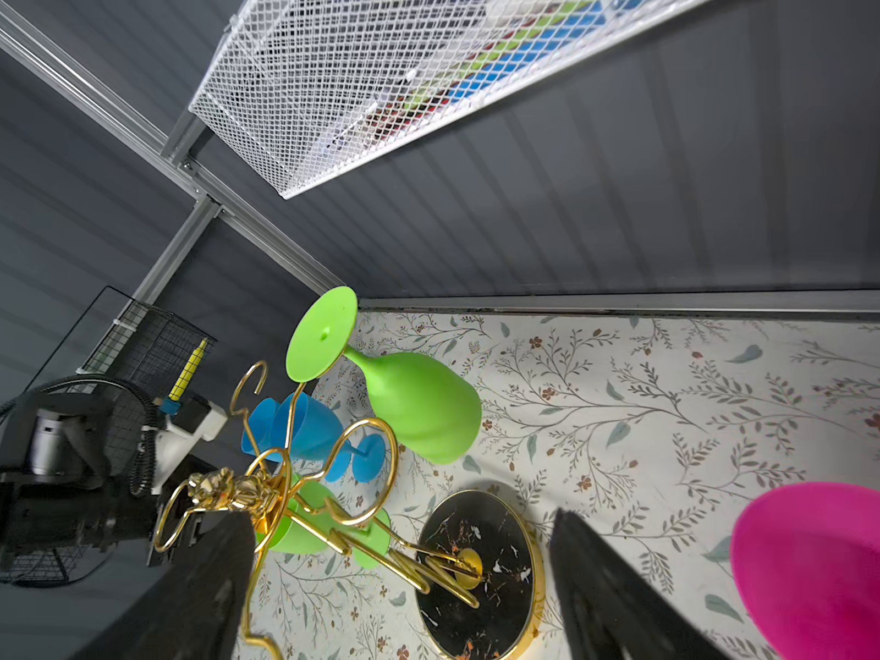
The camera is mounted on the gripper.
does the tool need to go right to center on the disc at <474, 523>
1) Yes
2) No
1
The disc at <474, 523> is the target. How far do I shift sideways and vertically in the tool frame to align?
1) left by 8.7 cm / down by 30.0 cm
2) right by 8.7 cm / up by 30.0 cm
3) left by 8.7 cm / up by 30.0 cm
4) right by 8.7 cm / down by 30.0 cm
4
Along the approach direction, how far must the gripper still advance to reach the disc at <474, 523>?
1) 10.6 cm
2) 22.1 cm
2
